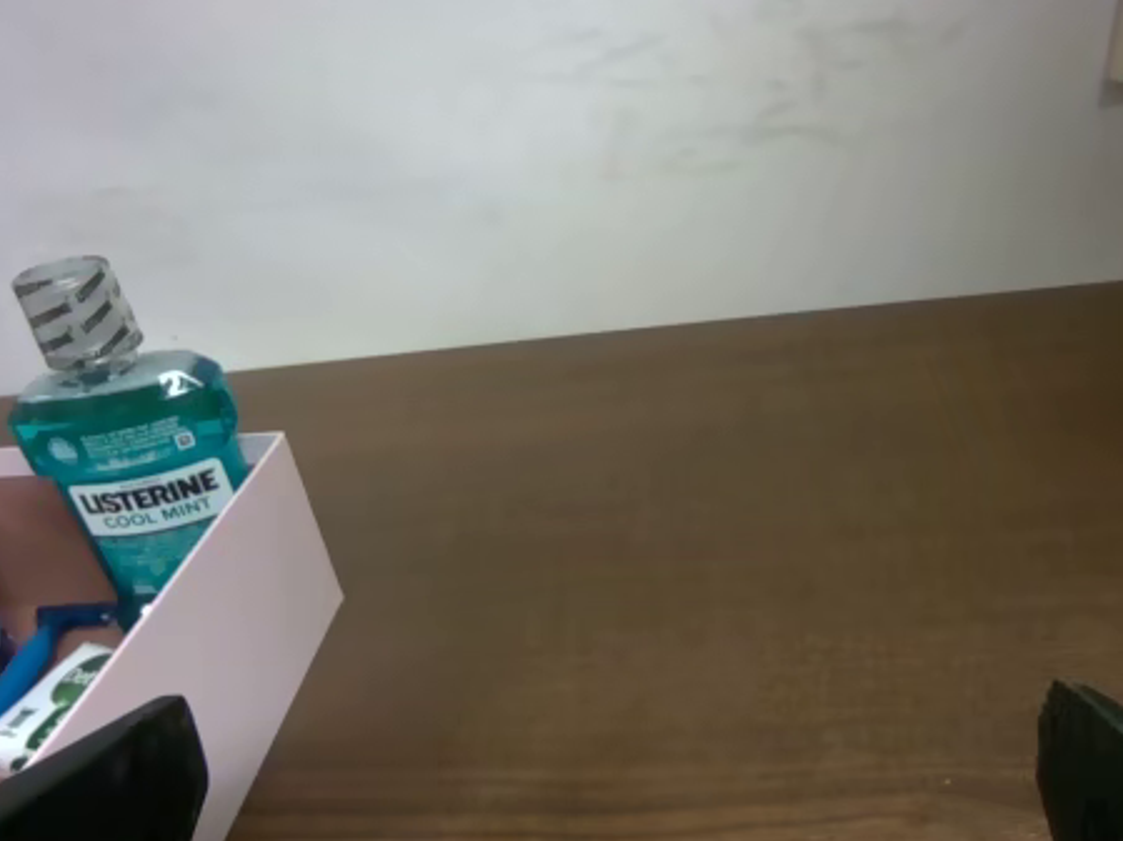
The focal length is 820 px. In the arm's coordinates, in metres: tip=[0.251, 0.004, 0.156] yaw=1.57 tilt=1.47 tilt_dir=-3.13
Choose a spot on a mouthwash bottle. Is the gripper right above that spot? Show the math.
Mouthwash bottle: at (123, 421)
Going straight down, the gripper lands: below the image
Gap right in the image ~ -0.180 m
Gap up in the image ~ 0.197 m
Image right, in the arm's axes = (cos(yaw), sin(yaw)) = (cos(1.57), sin(1.57)) = (0.001, 1.000)
Image up, in the arm's axes = (-sin(yaw), cos(yaw)) = (-1.000, 0.001)
Move = gap right * image right + gap up * image up = -0.180 * (0.001, 1.000) + 0.197 * (-1.000, 0.001) = (-0.197, -0.180) m
Target = tip + move = (0.251, 0.004) + (-0.197, -0.180) = (0.054, -0.176) m
Length of the move = sqrt((-0.197)**2 + (-0.180)**2) = 0.267 m
Lined up (within 0.02 m)? 0.267 >= 0.02, so no
